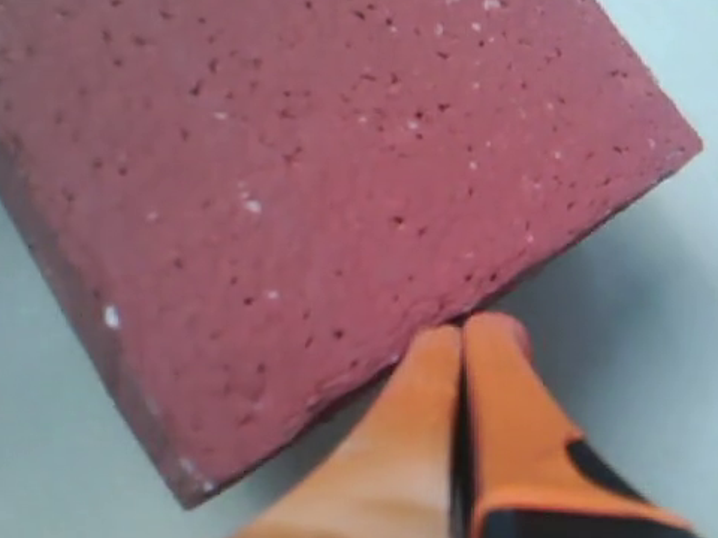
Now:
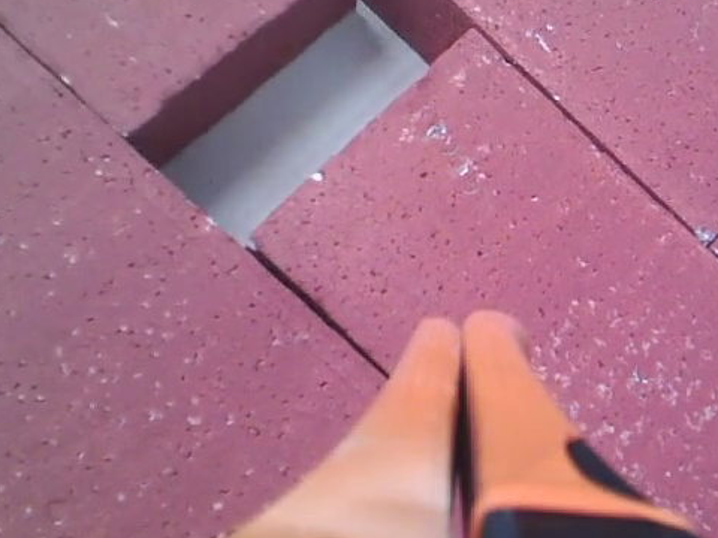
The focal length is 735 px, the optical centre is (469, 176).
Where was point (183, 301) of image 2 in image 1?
out of view
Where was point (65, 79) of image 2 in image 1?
out of view
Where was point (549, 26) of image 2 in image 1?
out of view
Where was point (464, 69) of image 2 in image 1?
out of view
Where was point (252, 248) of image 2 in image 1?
out of view
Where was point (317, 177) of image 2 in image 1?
out of view
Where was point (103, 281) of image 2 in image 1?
out of view
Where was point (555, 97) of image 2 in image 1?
out of view
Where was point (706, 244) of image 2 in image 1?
out of view
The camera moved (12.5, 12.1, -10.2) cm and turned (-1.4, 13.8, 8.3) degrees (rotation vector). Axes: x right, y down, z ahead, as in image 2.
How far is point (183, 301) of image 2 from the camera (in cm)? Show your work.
Match in image 1: out of view, so can't triangulate
Estimated depth ~ 22.5 cm
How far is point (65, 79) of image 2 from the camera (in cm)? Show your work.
Match in image 1: out of view, so can't triangulate
Estimated depth ~ 23.5 cm
